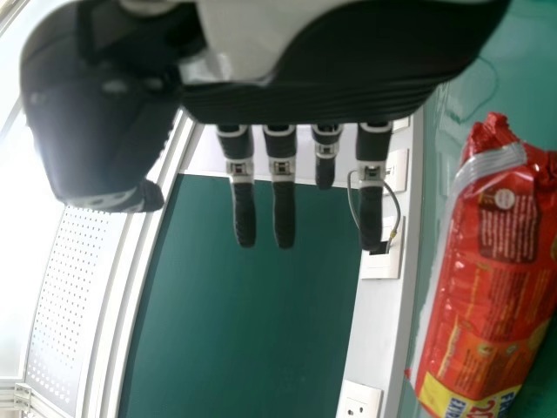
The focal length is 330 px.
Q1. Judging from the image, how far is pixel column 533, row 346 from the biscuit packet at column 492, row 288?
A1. roughly 3.8 centimetres

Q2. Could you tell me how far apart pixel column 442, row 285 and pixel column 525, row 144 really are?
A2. roughly 6.6 centimetres

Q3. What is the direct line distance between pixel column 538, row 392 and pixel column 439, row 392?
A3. roughly 4.6 centimetres

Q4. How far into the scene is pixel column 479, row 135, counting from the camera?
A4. roughly 12.9 centimetres

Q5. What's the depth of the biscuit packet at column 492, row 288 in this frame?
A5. roughly 10.1 centimetres

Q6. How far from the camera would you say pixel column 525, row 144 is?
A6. roughly 11.1 centimetres

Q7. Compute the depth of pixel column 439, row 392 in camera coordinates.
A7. roughly 12.5 centimetres

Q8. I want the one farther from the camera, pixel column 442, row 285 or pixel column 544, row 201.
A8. pixel column 442, row 285

